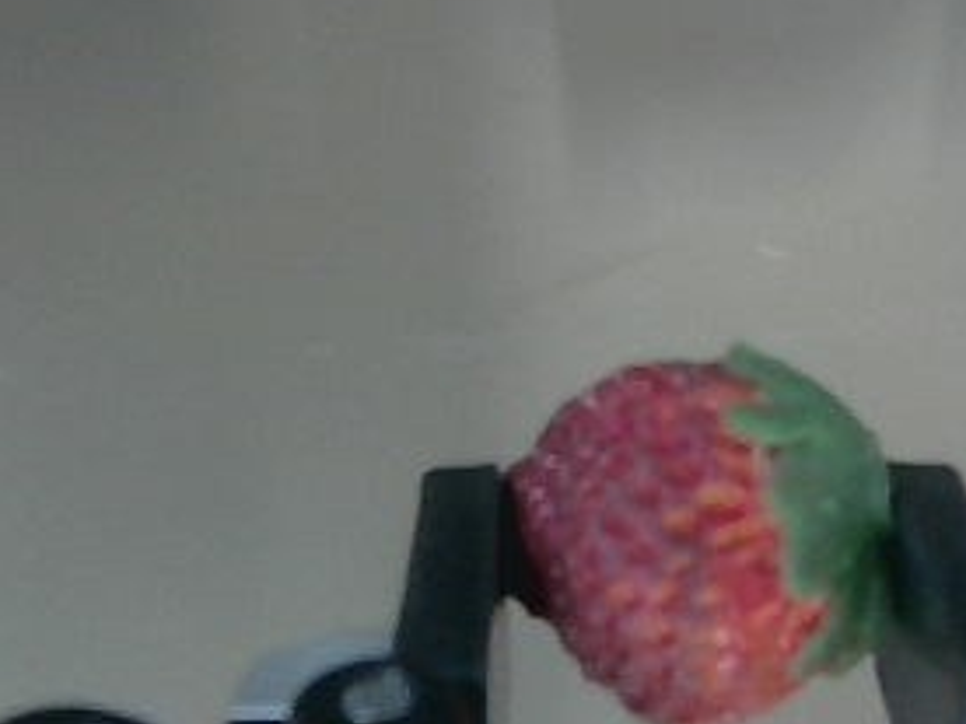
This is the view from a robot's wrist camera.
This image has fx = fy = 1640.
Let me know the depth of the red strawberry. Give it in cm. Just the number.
13.1
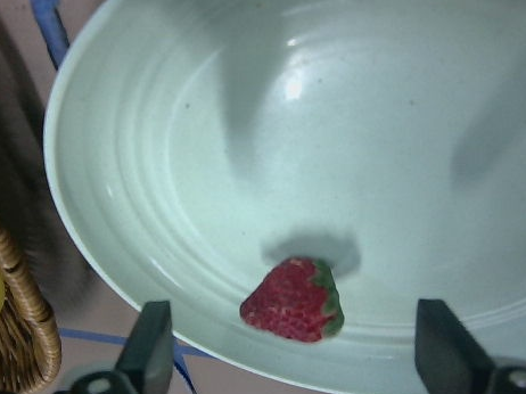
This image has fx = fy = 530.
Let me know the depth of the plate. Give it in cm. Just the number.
14.2
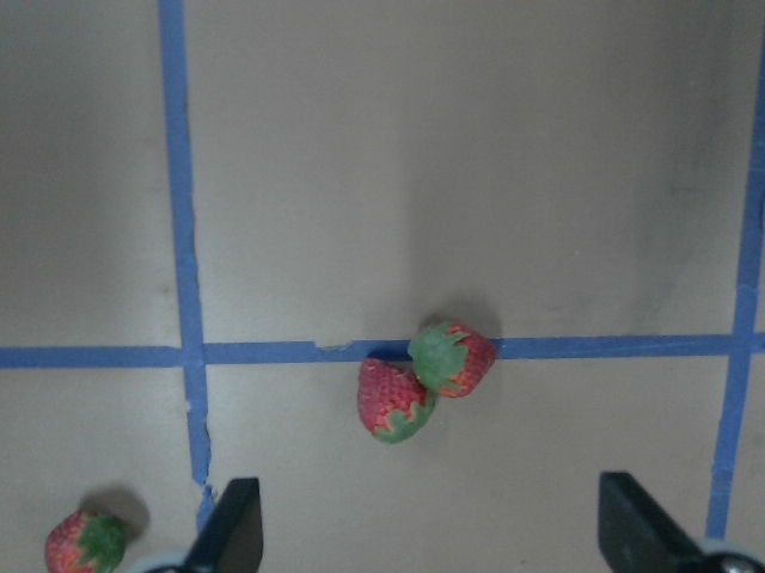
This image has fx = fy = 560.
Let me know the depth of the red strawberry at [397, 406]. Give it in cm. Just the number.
22.0
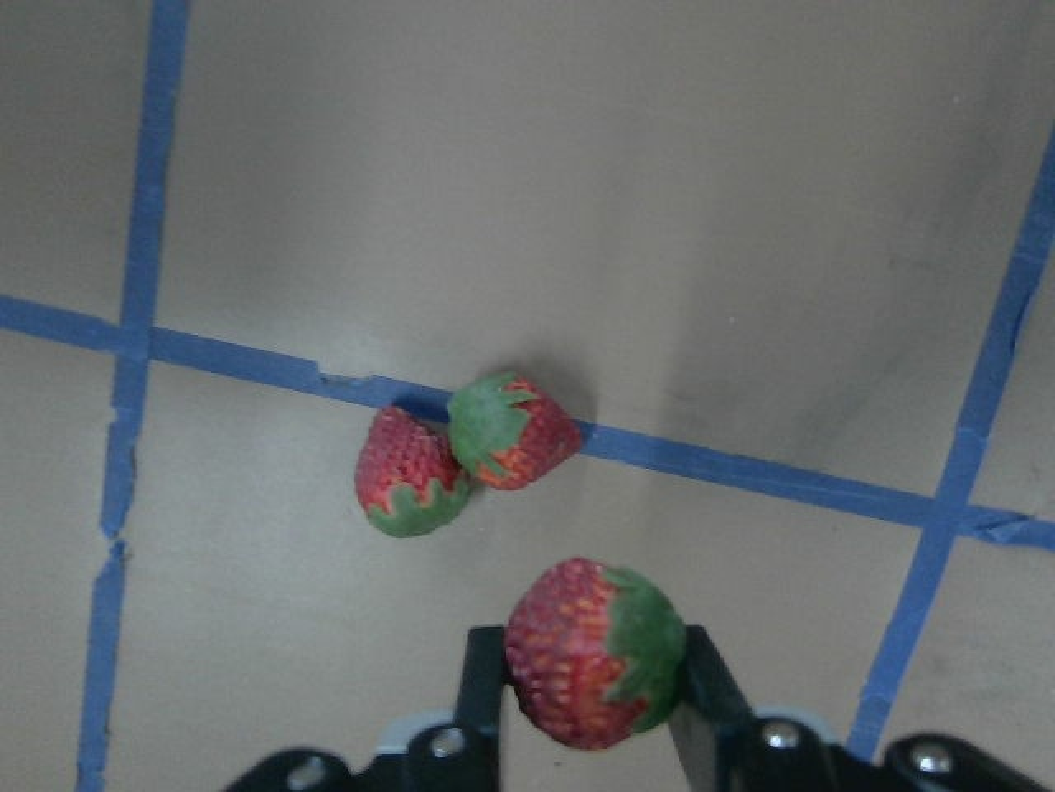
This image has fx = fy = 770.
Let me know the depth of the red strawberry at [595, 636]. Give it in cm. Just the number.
13.0
